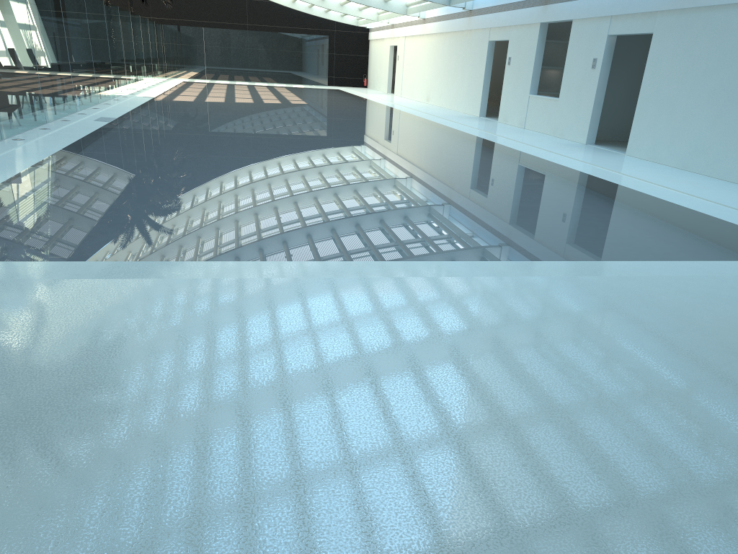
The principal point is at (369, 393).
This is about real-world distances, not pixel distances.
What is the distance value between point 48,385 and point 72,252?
8.35ft

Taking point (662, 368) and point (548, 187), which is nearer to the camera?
point (662, 368)

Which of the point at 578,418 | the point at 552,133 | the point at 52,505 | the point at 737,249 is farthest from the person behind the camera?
the point at 552,133

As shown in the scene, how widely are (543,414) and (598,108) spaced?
554 inches

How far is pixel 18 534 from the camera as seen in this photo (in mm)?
2101

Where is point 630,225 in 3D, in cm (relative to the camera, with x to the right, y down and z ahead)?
(302, -194, 724)

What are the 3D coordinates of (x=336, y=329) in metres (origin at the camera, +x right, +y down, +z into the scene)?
(-0.20, -0.40, 3.85)

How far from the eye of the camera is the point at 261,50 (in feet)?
118

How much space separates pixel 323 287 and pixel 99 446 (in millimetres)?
2327

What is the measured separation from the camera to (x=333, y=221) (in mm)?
6623

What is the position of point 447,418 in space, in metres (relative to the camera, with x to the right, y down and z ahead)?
(0.37, 0.11, 2.95)

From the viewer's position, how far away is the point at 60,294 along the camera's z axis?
4124 mm

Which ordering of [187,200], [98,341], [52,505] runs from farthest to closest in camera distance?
1. [187,200]
2. [98,341]
3. [52,505]

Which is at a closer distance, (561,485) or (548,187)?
(561,485)

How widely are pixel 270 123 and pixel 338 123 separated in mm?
1978

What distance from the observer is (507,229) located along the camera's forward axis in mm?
6705

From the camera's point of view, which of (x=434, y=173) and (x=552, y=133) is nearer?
(x=434, y=173)

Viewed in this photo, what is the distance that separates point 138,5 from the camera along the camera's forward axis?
115 feet

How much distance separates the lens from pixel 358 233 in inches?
244

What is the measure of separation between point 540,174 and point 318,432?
906cm

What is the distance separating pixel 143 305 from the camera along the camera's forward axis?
403 cm

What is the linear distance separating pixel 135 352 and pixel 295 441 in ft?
4.11

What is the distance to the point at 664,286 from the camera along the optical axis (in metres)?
5.01
